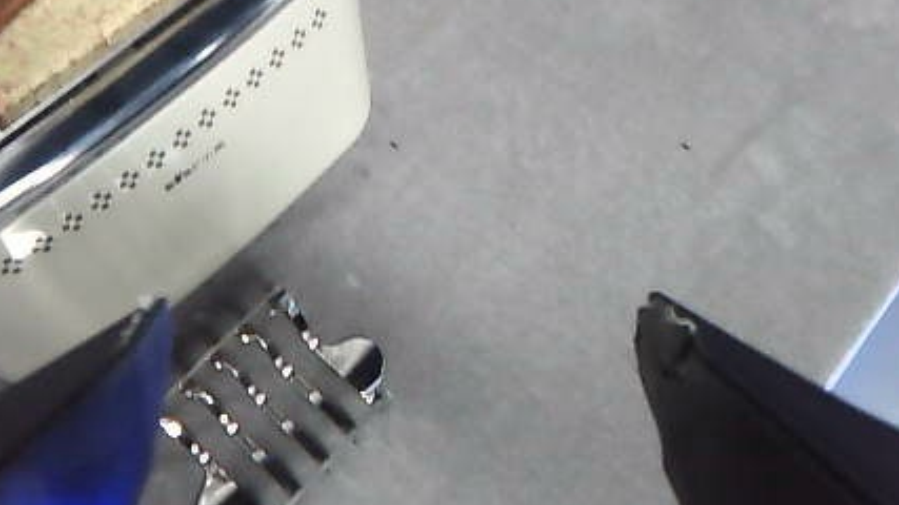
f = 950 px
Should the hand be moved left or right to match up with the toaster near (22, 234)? Left.
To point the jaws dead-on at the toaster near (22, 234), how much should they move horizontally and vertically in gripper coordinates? Left 0.144 meters, down 0.089 meters.
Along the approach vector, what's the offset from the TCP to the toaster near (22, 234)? 0.210 meters.
